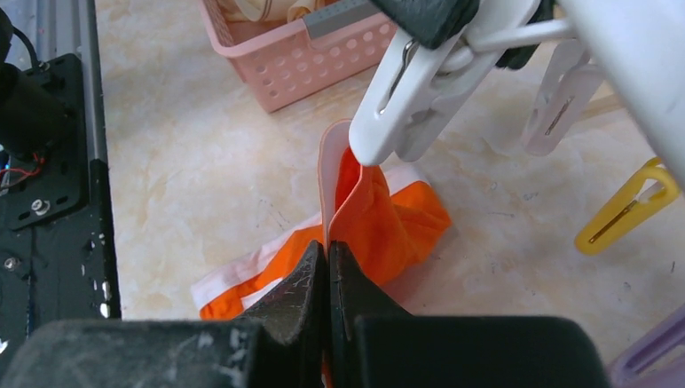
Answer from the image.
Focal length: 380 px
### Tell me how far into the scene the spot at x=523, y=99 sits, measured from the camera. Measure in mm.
The depth is 304 mm.

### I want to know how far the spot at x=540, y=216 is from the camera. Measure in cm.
It's about 26.3 cm away.

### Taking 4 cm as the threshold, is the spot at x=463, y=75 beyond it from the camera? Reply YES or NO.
YES.

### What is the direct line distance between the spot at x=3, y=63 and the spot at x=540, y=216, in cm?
Straight line: 42.9 cm.

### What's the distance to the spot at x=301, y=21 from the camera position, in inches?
Roughly 10.4 in.

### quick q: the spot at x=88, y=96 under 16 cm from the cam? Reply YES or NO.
NO.

